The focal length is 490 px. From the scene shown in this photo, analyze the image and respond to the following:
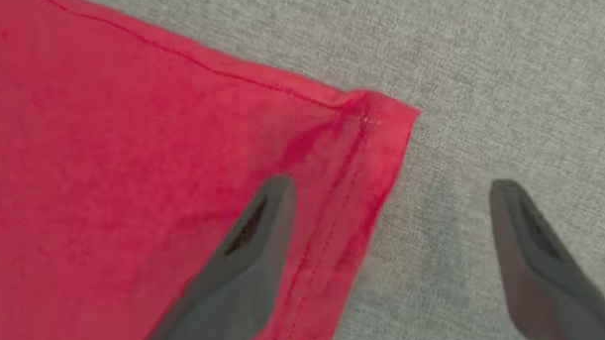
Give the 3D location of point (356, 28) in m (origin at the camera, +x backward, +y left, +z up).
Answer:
(-0.159, -0.018, 0.047)

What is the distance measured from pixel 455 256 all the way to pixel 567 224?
4.1 centimetres

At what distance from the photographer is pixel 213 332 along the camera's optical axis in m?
0.07

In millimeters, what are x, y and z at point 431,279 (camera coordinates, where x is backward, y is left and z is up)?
(-163, -43, -37)

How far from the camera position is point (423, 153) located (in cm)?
16.0

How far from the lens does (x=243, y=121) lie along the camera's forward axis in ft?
0.52

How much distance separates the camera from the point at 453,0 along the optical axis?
0.16 metres

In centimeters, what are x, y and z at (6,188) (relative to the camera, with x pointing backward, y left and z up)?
(-16.7, 9.3, -0.6)

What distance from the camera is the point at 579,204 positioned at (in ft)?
0.52

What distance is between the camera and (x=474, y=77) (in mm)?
157

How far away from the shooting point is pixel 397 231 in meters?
0.16

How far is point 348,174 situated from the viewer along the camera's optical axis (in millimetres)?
152

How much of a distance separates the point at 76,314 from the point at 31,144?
56 mm

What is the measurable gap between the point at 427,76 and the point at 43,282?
141 mm

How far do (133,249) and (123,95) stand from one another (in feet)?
0.16

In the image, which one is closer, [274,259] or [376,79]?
[274,259]

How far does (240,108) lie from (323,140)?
28 millimetres

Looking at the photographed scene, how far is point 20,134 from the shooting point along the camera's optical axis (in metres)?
0.17

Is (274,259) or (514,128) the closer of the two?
(274,259)

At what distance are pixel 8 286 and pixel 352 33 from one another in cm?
13.8
